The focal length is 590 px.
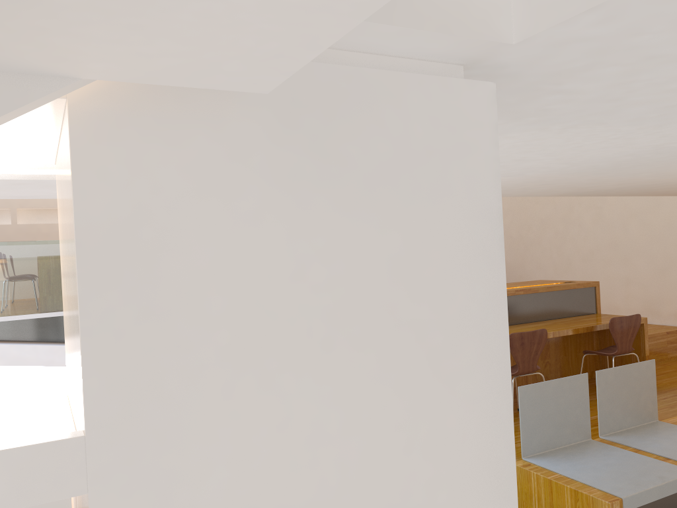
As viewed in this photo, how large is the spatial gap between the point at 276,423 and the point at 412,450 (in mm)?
165

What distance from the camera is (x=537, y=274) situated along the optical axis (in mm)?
8309

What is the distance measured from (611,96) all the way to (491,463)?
60cm

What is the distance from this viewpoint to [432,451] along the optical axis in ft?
2.12

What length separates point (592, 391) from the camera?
5117mm

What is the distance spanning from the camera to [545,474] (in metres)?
2.51

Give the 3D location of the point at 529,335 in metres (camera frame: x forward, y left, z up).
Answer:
(4.23, -1.38, -0.58)

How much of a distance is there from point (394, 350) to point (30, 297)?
643 cm

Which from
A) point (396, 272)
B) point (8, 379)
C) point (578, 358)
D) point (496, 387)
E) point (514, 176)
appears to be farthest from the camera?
point (8, 379)

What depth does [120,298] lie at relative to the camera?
50 centimetres

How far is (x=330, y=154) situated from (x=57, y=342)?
6.71 metres

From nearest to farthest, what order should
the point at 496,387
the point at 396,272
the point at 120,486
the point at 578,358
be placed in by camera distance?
the point at 120,486
the point at 396,272
the point at 496,387
the point at 578,358

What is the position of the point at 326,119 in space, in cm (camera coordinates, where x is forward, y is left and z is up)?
(60, 1, 14)

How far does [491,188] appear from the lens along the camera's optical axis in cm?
69

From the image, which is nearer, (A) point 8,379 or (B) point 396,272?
(B) point 396,272

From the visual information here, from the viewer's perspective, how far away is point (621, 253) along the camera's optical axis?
23.3 feet

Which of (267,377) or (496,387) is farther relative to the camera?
(496,387)

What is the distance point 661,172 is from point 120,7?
216cm

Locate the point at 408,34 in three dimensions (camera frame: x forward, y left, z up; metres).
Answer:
(0.61, -0.07, 0.23)

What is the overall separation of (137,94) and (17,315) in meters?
6.44

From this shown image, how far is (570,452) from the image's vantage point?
2741mm

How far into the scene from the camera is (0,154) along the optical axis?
704mm

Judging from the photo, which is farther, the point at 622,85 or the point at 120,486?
the point at 622,85
